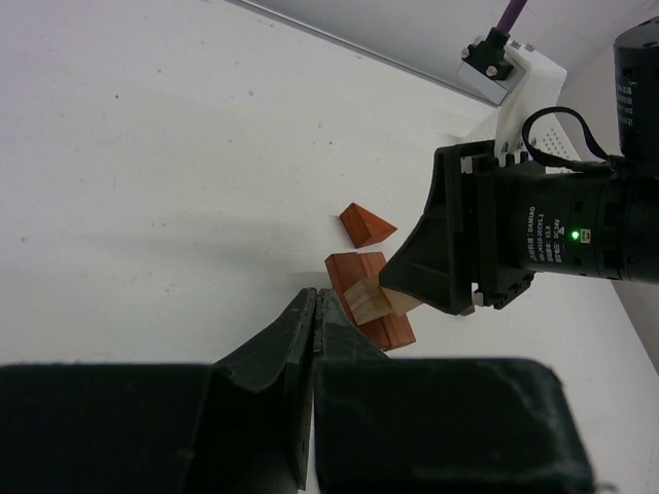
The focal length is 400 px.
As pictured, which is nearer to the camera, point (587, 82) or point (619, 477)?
point (619, 477)

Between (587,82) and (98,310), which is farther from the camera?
(587,82)

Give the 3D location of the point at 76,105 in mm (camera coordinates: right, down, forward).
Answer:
(-215, -124, 335)

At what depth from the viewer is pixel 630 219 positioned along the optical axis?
0.173 m

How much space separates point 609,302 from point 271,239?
571 millimetres

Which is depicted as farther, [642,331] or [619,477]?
[642,331]

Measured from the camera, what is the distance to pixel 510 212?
0.215 m

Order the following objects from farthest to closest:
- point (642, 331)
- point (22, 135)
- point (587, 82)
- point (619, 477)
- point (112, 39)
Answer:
point (587, 82) → point (642, 331) → point (619, 477) → point (112, 39) → point (22, 135)

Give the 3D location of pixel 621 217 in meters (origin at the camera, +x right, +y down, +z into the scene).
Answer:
(0.128, -0.015, 0.175)

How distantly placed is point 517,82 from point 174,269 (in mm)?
263

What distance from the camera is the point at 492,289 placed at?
223 mm

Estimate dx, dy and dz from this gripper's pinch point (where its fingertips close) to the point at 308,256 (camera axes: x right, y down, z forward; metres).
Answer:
(-0.016, -0.012, 0.232)

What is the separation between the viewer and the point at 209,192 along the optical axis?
359 mm

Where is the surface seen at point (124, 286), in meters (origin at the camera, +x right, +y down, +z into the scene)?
(-0.149, 0.024, 0.286)

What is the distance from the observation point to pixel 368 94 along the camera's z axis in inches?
22.40

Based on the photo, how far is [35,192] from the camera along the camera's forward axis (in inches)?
11.24

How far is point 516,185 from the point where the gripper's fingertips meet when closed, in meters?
0.134

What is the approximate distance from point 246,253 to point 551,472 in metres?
0.333

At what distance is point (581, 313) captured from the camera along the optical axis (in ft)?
1.884

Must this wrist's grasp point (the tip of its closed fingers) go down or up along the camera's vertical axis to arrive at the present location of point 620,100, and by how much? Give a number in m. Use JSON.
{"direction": "up", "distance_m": 0.078}

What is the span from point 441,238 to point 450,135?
17.22 inches

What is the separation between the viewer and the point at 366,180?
18.77 inches

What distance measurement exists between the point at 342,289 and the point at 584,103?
0.799m

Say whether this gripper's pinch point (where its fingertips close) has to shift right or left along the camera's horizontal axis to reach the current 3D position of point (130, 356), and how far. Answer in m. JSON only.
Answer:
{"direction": "left", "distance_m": 0.129}

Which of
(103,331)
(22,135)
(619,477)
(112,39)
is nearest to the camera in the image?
(103,331)

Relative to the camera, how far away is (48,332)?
25.1 cm

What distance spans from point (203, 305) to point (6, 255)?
12.9 centimetres
